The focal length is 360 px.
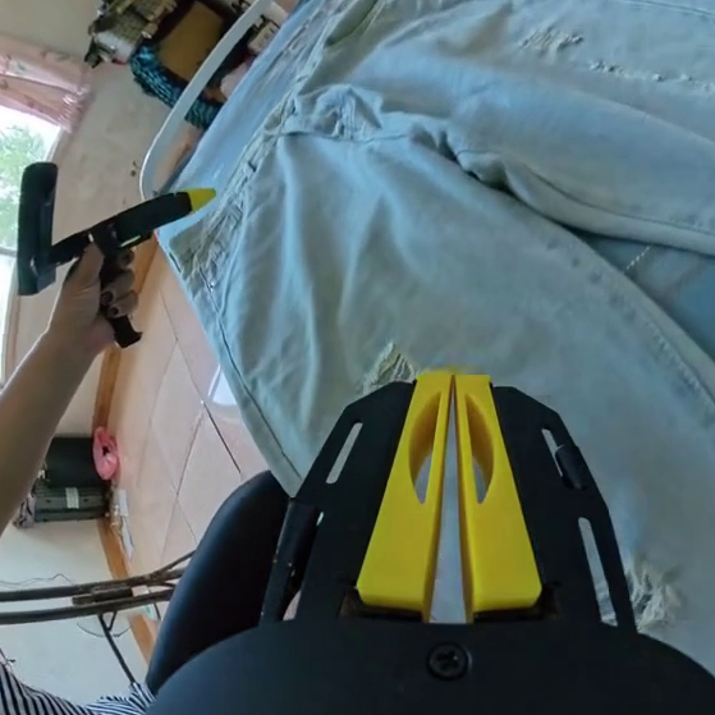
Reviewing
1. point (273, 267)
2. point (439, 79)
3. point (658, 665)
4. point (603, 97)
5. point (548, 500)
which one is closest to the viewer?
point (658, 665)

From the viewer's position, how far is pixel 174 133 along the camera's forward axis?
7.410 ft

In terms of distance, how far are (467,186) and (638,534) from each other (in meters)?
0.268

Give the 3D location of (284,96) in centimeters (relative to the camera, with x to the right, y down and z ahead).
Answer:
(-15.1, -44.6, 54.1)

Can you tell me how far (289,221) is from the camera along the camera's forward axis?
0.408 meters

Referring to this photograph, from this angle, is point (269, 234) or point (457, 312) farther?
point (269, 234)

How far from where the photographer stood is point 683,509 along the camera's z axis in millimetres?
129

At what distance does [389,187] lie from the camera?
1.012ft

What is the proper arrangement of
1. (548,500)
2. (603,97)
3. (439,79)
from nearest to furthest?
(548,500)
(603,97)
(439,79)

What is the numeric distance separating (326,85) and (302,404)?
0.417 meters

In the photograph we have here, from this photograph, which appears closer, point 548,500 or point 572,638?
point 572,638

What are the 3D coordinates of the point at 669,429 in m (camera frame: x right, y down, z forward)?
(0.171, 0.038, 0.144)

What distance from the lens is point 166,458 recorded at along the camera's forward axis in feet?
6.609

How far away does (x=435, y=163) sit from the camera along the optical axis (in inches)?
10.69

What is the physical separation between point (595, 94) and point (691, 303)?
7.32 inches

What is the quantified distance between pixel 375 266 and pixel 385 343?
7.0cm

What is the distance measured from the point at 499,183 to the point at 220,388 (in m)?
1.576

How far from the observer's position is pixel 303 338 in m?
0.352

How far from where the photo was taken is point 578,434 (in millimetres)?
180

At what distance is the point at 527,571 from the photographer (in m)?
0.054

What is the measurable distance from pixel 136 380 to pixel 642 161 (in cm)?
312.4

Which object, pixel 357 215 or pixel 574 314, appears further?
pixel 357 215

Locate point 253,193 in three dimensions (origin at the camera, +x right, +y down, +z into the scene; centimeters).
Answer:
(-15.2, -22.4, 47.6)
